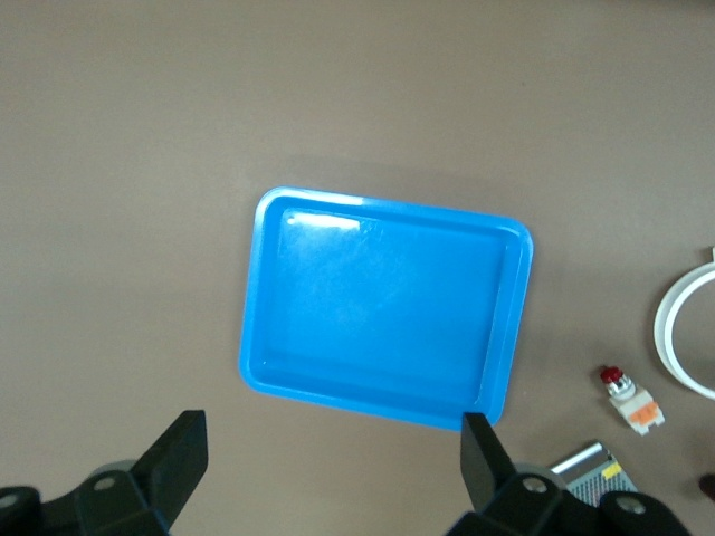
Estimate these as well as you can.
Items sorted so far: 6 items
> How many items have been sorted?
6 items
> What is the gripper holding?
Nothing
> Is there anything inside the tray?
No, the tray is empty.
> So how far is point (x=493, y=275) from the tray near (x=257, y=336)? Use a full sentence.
The vector from point (x=493, y=275) to the tray near (x=257, y=336) has a length of 0.306 meters.
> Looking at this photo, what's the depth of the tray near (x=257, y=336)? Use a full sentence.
From where the picture was taken, the tray near (x=257, y=336) is about 0.555 meters away.
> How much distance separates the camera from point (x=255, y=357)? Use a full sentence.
The camera sees point (x=255, y=357) at a depth of 0.556 meters.
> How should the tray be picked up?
Grip it by its rim
